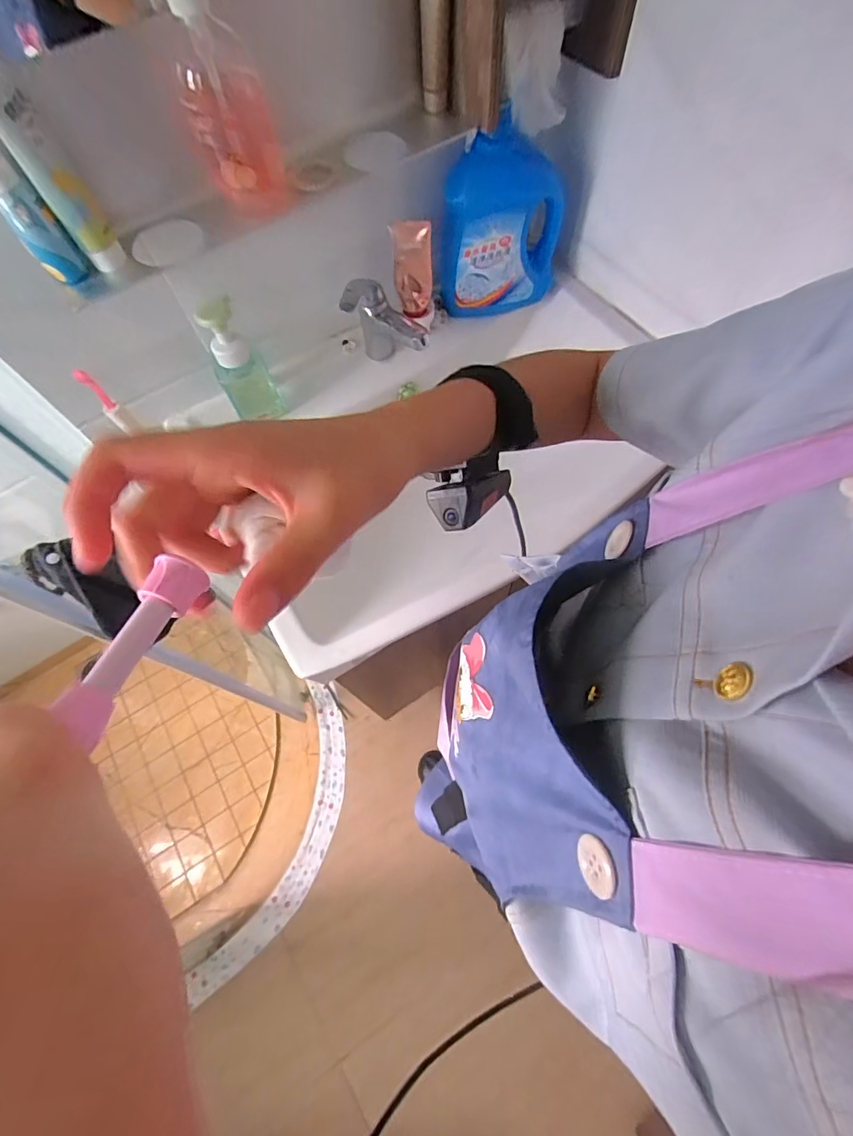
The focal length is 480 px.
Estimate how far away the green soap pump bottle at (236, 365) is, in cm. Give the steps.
Edges: (204, 304), (267, 419)
Physical size ≈ 18.4 cm
Size in pixels = √((267 − 204)² + (419 − 304)²) = 131 px
Distance from the camera = focal length × physical size / size in pixels = 480 × 18.4 / 131 = 67.4 cm
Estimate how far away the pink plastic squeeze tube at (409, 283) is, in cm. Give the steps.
Edges: (424, 220), (427, 332)
Physical size ≈ 17.1 cm
Size in pixels = √((427 − 424)² + (332 − 220)²) = 112 px
Distance from the camera = focal length × physical size / size in pixels = 480 × 17.1 / 112 = 73.3 cm
